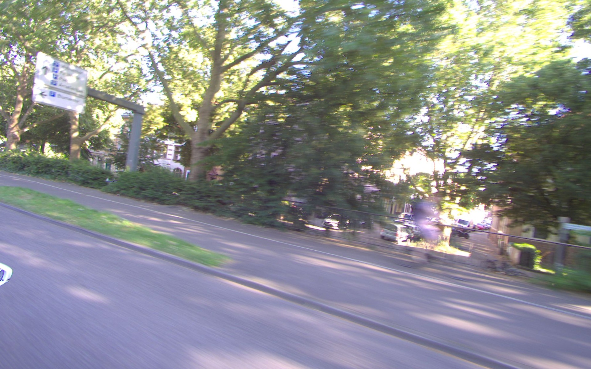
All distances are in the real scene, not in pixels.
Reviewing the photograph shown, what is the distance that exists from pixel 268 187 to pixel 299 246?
139 inches

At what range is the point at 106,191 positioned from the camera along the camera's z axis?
16.0 m

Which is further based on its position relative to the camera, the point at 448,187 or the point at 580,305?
the point at 448,187

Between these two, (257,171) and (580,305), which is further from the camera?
(257,171)

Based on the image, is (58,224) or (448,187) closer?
(58,224)

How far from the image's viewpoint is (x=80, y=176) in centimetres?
1775

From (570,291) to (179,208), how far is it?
40.3 feet

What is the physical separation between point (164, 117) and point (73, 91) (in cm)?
1570

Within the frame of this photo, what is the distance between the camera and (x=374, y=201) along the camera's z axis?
411 inches

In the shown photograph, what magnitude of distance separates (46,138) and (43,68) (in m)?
35.7

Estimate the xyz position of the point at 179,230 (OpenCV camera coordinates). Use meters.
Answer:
(-3.17, 0.97, 8.20)

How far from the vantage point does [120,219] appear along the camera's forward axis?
8422 mm

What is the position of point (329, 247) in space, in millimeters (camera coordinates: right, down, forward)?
(927, 1475, 8546)

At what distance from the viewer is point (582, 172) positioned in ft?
42.2

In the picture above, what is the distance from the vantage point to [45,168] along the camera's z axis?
1982cm

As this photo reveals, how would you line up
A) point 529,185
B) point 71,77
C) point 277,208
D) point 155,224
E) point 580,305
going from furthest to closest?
1. point 529,185
2. point 71,77
3. point 277,208
4. point 155,224
5. point 580,305

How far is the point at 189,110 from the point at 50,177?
10923 millimetres

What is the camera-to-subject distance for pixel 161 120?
25.5m

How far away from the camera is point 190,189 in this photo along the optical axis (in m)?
12.7

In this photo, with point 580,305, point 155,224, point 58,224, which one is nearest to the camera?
point 580,305

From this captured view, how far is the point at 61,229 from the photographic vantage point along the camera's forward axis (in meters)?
7.30

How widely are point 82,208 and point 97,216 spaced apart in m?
1.94

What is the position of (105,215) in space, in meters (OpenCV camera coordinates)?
(-5.63, 0.65, 8.93)
